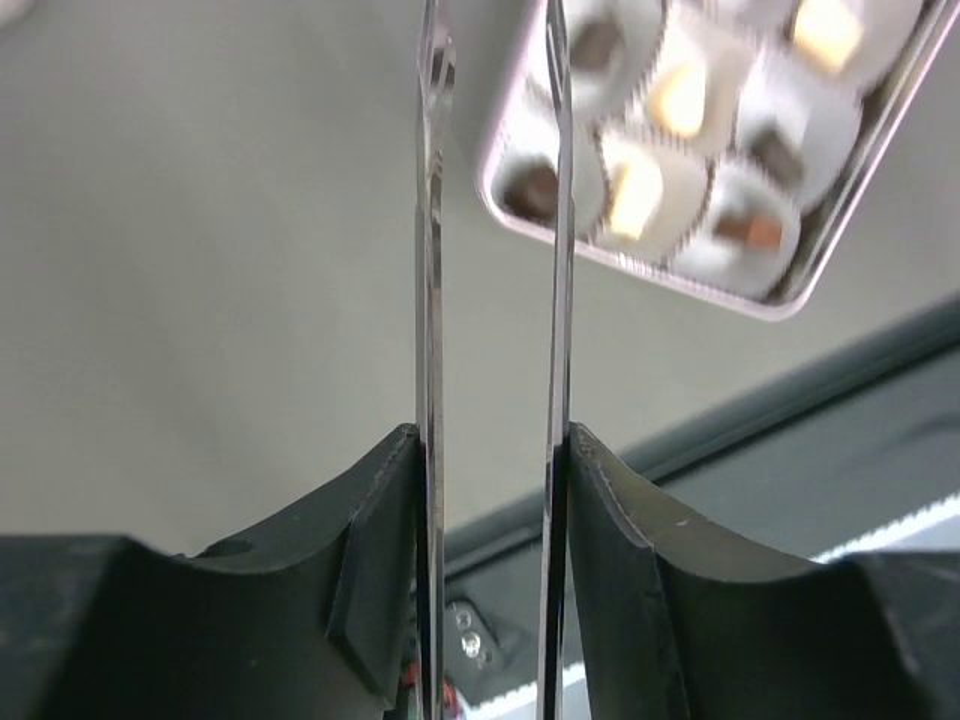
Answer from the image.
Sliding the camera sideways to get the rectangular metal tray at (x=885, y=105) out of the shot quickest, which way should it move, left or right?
left

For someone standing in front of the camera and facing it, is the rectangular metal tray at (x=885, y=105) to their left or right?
left

